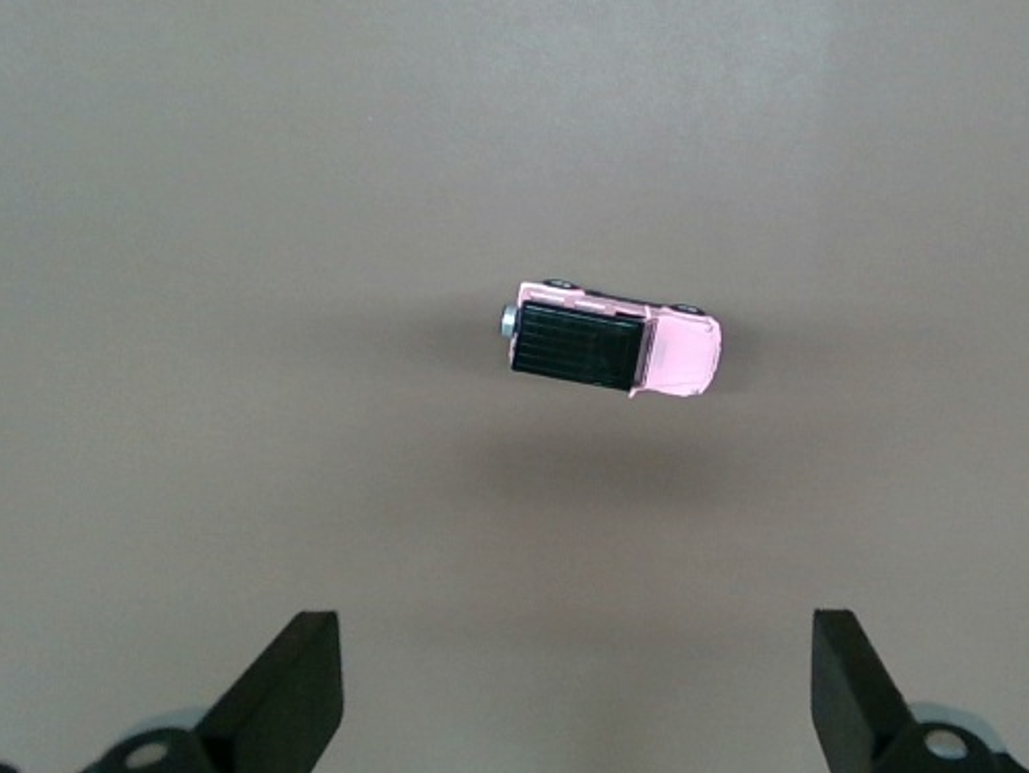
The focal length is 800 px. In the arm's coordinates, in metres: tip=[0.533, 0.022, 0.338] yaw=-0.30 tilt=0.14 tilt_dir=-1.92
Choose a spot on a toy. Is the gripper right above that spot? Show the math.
Toy: at (569, 333)
Spot straight below the gripper: (613, 310)
Offset right in the image ~ -0.026 m
Offset up in the image ~ -0.011 m
Image right, in the arm's axes = (cos(yaw), sin(yaw)) = (cos(-0.30), sin(-0.30)) = (0.955, -0.296)
Image up, in the arm's axes = (-sin(yaw), cos(yaw)) = (0.296, 0.955)
Move = offset right * image right + offset up * image up = -0.026 * (0.955, -0.296) + (-0.011) * (0.296, 0.955) = (-0.028, -0.003) m
Target = tip + move = (0.533, 0.022) + (-0.028, -0.003) = (0.505, 0.019) m
Distance to move = sqrt((-0.028)**2 + (-0.003)**2) = 0.028 m
Lined up (within 0.02 m)? 0.028 >= 0.02, so no
